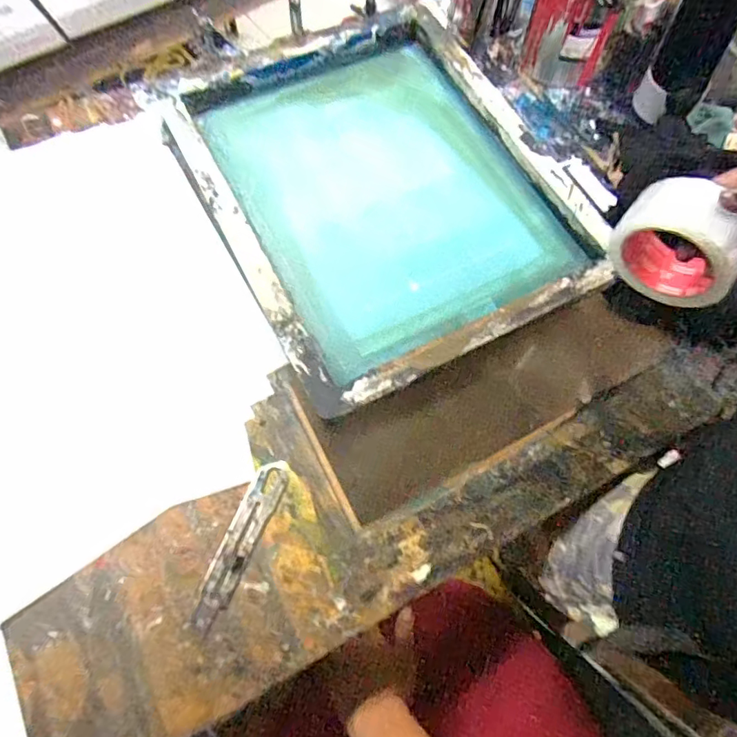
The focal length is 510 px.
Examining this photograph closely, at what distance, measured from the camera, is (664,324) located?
58.0 centimetres

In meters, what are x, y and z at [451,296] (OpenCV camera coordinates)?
(0.101, -0.087, 0.602)

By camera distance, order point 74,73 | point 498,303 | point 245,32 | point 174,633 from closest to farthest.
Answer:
point 174,633, point 498,303, point 74,73, point 245,32

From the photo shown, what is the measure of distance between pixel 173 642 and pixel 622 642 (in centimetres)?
42.0

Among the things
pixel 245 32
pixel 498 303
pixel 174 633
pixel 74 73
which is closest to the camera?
pixel 174 633

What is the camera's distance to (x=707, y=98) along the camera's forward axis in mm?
634

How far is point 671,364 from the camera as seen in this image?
0.57 m

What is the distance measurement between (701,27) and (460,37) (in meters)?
0.33

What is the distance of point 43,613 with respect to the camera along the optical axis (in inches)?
18.72

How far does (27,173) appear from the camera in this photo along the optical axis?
0.69 metres

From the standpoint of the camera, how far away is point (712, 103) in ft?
2.09

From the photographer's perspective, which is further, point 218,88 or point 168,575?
point 218,88

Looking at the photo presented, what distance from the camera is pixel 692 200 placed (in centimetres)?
39.1

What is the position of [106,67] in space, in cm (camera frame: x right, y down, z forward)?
(-61.8, -71.5, 122.7)

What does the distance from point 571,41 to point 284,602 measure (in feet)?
2.46

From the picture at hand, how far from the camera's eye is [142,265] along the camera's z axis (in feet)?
2.37

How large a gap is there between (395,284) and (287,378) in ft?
0.55

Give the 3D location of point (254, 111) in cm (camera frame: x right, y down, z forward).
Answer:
(-15.1, -34.2, 67.7)

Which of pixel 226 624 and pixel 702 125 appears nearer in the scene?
pixel 226 624

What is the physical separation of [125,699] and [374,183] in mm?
589

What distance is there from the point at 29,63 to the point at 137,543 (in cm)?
132.5

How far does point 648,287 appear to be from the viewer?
0.45 metres
